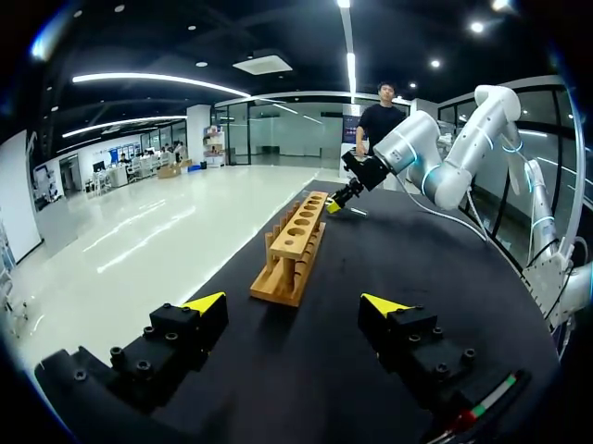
how much behind the spot at pixel (x=436, y=358) is the spot at pixel (x=321, y=167)
Use meters. Tell me briefly. Answer: 5.08 m.
Is the spot at pixel (x=198, y=188) farther from the camera than the spot at pixel (x=247, y=67)? Answer: Yes
Is the spot at pixel (x=192, y=163) farther from the camera than the spot at pixel (x=176, y=310), or is it the other way around? Tell me briefly. Answer: It would be the spot at pixel (x=192, y=163).
What's the depth to the spot at pixel (x=215, y=248)? Use meters. Tell me briefly. Answer: Approximately 1.89 m.
